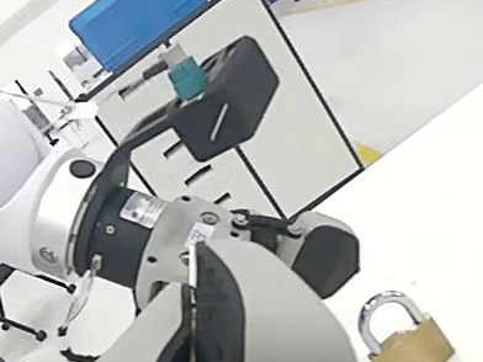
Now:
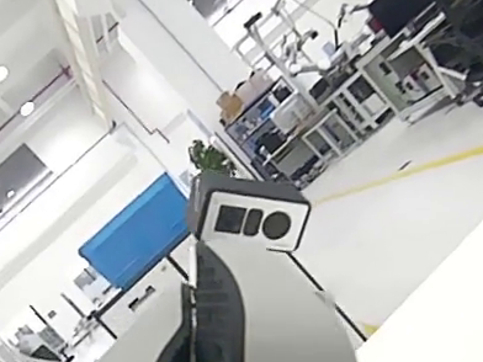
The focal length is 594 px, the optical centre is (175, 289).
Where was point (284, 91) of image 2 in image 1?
out of view
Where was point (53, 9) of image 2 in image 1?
out of view
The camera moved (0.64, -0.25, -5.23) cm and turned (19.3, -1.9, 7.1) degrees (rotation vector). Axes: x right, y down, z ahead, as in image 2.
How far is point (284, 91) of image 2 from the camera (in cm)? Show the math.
In image 1: out of view, so can't triangulate
Depth ≈ 663.2 cm
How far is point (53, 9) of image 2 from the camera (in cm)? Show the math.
In image 1: out of view, so can't triangulate
Depth ≈ 605.2 cm
